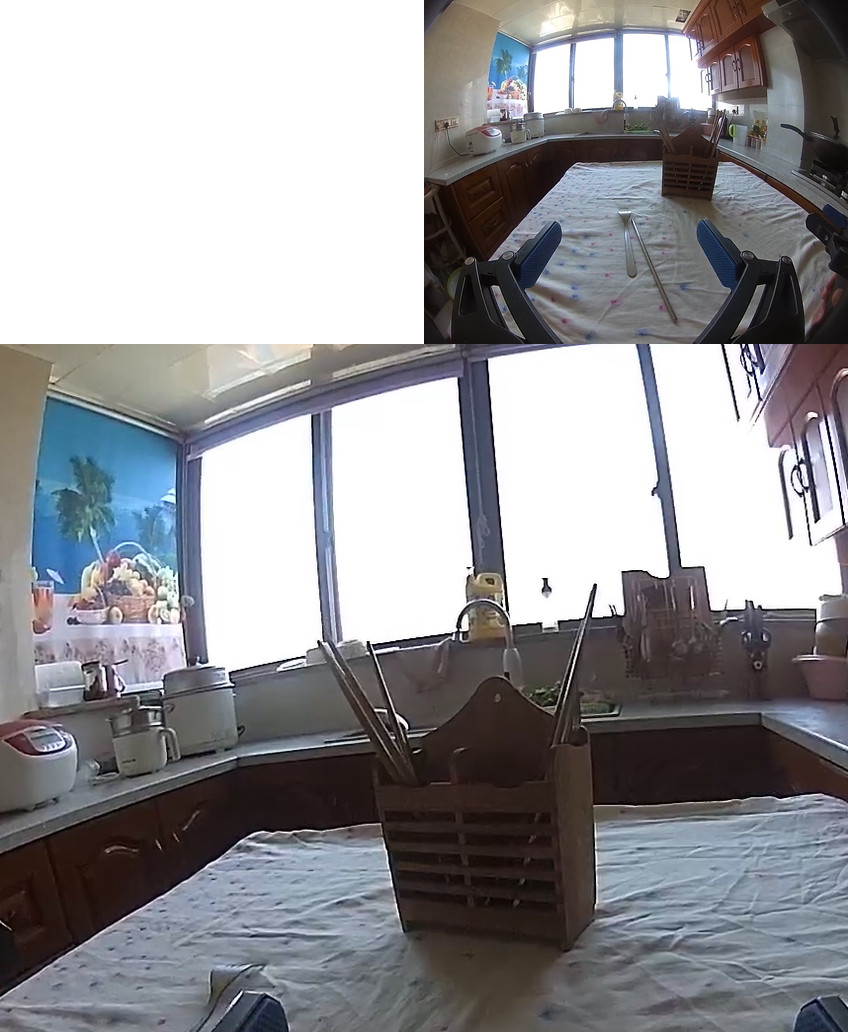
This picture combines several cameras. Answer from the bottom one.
From this vantage point, how far off is the holder at (489, 843)? (Unit: m) Tell me briefly.
Roughly 0.40 m.
From this vantage point, how far off is pixel (180, 425)? (Unit: m) Tell me briefly.
Roughly 2.52 m.
From this vantage point, how far off is pixel (418, 503)? (Unit: m) Tell me briefly.
Roughly 2.33 m.
